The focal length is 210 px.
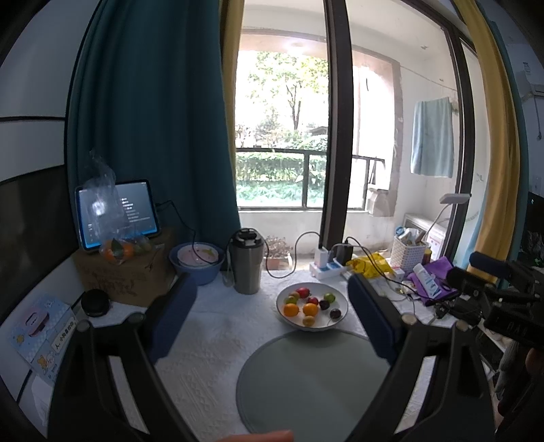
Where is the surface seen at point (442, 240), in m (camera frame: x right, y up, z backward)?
(1.660, -0.205, -1.489)

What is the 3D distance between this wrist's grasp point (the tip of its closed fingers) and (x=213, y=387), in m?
0.304

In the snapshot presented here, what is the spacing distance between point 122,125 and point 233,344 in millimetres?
624

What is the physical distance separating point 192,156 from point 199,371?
497 mm

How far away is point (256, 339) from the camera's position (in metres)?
0.386

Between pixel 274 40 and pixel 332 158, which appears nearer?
pixel 332 158

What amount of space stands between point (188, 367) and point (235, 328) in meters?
0.145

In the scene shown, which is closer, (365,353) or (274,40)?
(365,353)

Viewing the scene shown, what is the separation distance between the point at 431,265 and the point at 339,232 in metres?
0.370

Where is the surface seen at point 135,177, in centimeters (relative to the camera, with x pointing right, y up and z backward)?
(-40.1, 12.3, -51.8)

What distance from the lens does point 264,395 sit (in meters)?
0.254

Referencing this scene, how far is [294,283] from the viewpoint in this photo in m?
0.594

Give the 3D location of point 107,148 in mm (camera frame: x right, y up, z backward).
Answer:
(-474, 207, -444)

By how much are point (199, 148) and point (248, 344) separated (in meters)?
0.465

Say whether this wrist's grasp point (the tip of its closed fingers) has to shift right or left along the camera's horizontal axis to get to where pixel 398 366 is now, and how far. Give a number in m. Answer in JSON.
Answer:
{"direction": "right", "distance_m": 0.043}

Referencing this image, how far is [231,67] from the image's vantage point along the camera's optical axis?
391 millimetres

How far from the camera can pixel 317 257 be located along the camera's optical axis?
0.635m

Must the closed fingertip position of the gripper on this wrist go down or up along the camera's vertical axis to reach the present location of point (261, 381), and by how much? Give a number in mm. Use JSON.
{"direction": "down", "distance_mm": 250}

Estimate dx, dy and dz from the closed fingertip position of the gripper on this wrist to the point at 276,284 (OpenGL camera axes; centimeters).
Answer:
(1.9, -15.6, -45.6)

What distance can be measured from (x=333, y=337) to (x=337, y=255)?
0.315m

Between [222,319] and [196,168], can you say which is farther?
[196,168]

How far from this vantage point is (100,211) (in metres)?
0.387

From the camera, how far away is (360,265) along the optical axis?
1.883ft

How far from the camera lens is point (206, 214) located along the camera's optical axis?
577mm

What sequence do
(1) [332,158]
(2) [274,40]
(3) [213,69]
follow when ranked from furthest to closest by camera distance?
(2) [274,40] > (1) [332,158] > (3) [213,69]

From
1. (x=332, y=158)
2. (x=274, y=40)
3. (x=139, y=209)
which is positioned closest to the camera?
(x=139, y=209)

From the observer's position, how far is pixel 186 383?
0.259m
